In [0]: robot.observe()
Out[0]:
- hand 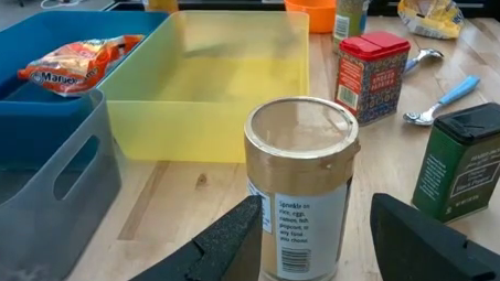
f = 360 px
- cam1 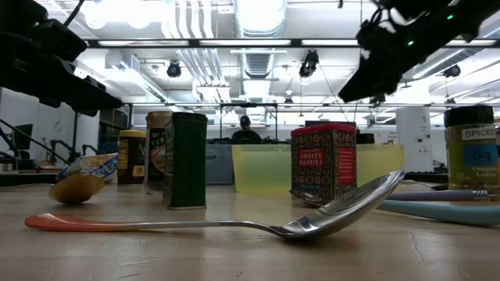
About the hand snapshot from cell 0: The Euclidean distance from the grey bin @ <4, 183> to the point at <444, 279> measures 37 centimetres.
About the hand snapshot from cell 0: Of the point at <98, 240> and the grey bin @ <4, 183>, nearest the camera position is the point at <98, 240>.
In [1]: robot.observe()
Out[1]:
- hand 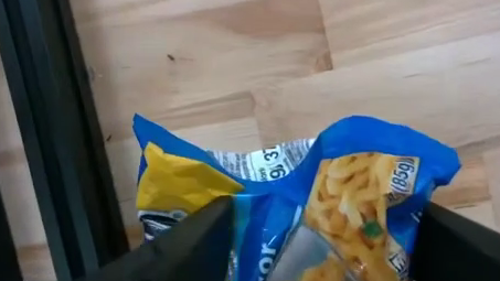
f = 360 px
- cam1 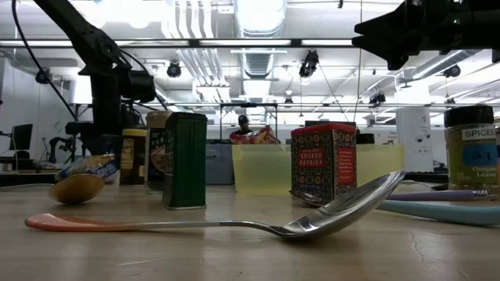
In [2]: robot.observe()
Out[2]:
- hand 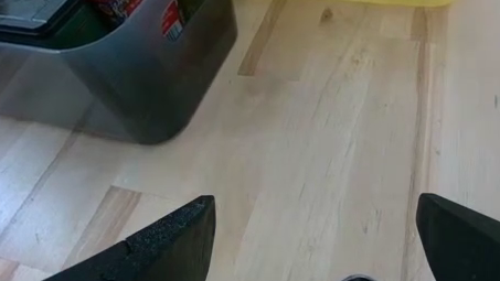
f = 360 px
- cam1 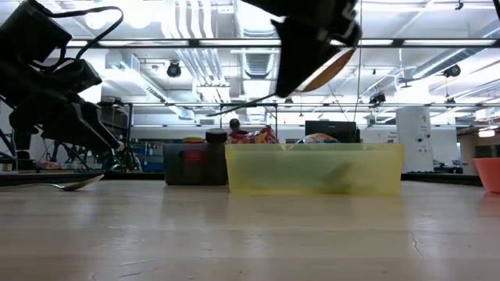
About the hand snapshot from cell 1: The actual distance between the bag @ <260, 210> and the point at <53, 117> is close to 10 centimetres.
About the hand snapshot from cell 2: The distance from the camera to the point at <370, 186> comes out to 18 centimetres.
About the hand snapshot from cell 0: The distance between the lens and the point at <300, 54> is 51 centimetres.
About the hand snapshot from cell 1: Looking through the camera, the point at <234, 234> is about 10 centimetres away.
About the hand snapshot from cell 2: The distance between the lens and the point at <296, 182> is 19 centimetres.
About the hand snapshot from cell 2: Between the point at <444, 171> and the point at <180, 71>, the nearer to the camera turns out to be the point at <444, 171>.
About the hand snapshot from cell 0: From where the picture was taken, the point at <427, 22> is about 56 centimetres away.
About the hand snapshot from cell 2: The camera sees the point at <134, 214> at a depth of 20 centimetres.
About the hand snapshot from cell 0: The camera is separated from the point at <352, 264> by 24 centimetres.
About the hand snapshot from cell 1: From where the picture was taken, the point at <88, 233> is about 14 centimetres away.
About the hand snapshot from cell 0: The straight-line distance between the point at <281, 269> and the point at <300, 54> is 37 centimetres.
